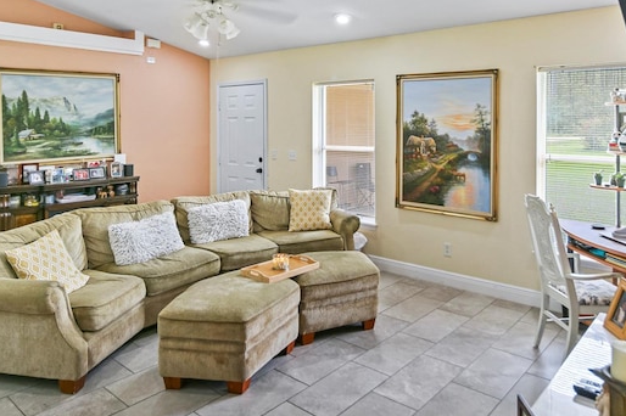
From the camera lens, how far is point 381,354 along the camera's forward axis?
141 inches

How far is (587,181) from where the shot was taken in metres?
4.30

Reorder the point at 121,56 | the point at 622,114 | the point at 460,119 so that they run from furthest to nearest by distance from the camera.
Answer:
the point at 121,56 > the point at 460,119 > the point at 622,114

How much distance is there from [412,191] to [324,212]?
92 cm

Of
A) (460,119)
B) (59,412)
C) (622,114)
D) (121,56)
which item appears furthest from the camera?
(121,56)

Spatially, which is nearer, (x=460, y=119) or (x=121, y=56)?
(x=460, y=119)

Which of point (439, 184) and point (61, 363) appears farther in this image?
point (439, 184)

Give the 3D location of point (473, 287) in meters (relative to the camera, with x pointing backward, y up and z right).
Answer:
(-4.97, -0.75, 1.51)

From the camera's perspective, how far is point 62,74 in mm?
5844

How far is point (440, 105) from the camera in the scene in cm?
504

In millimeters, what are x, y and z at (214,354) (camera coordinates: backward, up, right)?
(-3038, -844, -563)

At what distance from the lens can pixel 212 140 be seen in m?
7.38

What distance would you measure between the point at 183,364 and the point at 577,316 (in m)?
2.38

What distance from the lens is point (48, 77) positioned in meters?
5.75

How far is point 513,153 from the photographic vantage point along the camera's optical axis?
460 centimetres

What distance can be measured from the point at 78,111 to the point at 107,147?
0.52 m

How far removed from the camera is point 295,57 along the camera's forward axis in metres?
6.23

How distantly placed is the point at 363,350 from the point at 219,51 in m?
4.59

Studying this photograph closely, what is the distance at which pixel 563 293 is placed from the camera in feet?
11.1

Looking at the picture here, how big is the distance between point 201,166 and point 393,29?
339 centimetres

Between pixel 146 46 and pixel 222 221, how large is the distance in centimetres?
299

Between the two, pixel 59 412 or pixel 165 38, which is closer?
pixel 59 412

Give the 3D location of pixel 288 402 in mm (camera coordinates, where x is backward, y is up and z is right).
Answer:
(-2968, -1093, -140)
